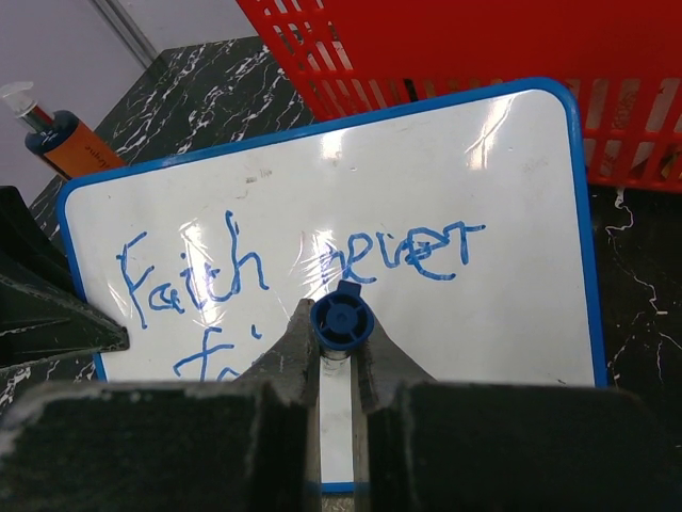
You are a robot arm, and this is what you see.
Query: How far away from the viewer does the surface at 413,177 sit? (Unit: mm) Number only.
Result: 215
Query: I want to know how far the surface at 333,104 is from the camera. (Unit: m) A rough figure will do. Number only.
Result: 0.36
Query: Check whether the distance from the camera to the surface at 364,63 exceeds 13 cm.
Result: yes
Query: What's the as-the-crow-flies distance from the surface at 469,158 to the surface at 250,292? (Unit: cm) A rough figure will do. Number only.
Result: 14
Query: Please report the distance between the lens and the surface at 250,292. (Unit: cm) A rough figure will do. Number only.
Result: 24
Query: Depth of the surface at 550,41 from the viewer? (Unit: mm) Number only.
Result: 230
